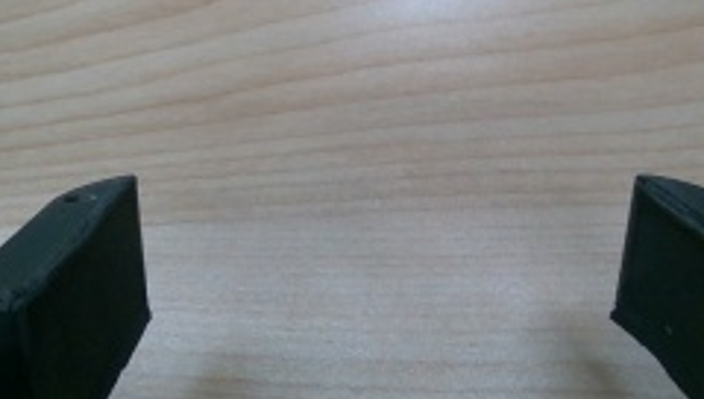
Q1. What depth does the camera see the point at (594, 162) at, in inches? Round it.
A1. 5

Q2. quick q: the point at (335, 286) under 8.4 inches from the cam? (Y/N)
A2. Y

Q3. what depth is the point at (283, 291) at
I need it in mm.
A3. 122

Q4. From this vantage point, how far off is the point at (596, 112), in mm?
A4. 138

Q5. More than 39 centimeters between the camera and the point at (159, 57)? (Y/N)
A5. N

